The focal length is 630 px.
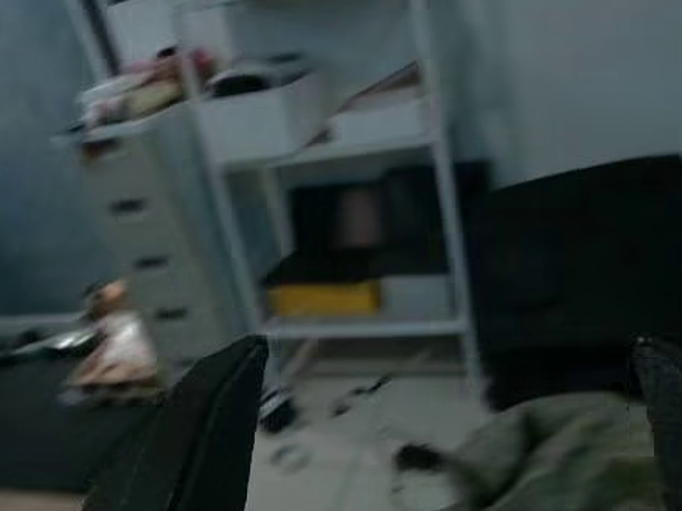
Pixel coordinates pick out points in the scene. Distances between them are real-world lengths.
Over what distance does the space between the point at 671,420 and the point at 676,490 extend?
0.034 feet

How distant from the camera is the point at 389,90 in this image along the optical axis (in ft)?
4.009

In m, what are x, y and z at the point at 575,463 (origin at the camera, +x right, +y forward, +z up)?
(0.208, 0.538, -0.185)

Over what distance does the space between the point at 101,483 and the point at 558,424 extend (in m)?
0.558

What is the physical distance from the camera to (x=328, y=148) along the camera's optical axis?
1.268 metres

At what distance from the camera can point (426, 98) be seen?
1.181 metres

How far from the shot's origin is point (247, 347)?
3.99 inches

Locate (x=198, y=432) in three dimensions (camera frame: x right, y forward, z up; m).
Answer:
(-0.018, 0.080, -0.022)

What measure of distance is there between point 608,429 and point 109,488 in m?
0.564

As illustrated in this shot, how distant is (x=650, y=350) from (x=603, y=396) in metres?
0.534

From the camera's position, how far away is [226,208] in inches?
56.97

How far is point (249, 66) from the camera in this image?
1.291 meters

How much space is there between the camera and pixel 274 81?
1270 millimetres

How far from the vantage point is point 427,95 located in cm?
117.5

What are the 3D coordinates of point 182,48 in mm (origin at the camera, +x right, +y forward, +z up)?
(-335, 1380, 440)

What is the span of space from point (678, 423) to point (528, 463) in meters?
0.513

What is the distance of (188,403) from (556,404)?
55.7 centimetres

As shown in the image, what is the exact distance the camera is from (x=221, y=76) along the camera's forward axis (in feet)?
4.300
